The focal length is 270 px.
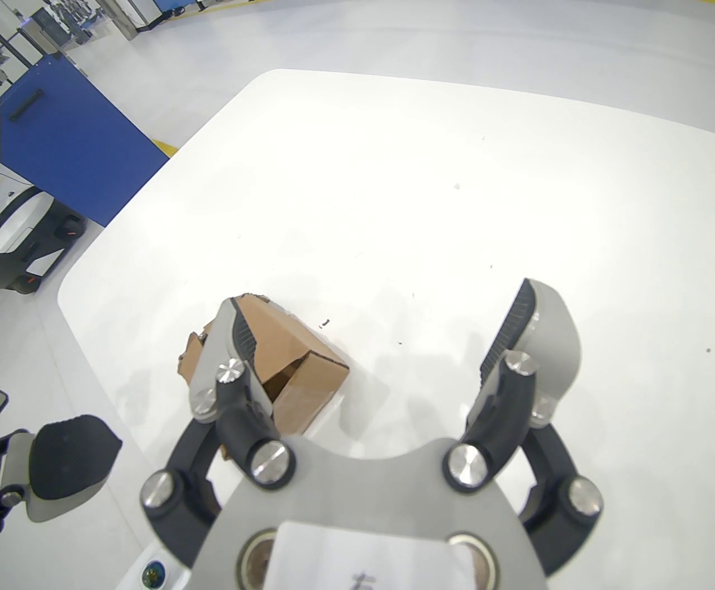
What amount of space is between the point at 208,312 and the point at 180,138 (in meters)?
2.368

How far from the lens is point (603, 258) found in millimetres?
229

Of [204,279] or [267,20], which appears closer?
[204,279]

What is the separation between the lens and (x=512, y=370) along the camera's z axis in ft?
0.239

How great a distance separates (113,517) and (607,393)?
1.365 metres

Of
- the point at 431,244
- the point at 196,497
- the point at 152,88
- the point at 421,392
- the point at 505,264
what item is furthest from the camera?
the point at 152,88

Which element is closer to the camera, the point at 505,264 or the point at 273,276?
the point at 505,264

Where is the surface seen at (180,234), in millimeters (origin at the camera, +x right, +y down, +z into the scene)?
(-273, -71, 385)

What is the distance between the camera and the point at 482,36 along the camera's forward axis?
158.5cm

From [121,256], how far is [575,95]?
1.778 meters

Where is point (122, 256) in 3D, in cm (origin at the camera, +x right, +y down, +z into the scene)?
(-38.3, -4.0, 39.9)

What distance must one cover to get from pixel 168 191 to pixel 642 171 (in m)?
0.648

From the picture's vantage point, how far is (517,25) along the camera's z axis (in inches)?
61.13

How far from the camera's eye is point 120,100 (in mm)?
2865

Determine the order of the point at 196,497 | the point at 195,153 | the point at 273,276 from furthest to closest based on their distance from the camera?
the point at 195,153
the point at 273,276
the point at 196,497

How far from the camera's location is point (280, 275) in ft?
1.000

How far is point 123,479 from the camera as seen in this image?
833mm

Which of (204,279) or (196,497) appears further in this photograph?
(204,279)

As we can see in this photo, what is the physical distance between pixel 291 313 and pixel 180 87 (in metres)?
3.444

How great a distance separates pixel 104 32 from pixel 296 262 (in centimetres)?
668.6

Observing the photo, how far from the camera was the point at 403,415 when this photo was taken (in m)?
0.214

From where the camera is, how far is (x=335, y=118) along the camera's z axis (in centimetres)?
41.6

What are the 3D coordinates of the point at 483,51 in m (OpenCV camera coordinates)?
(0.690, -1.346, 1.511)
